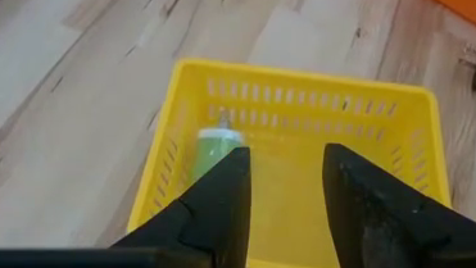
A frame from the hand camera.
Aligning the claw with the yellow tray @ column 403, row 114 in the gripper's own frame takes 8 cm right and 4 cm down.
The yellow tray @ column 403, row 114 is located 16 cm from the end effector's fingertips.
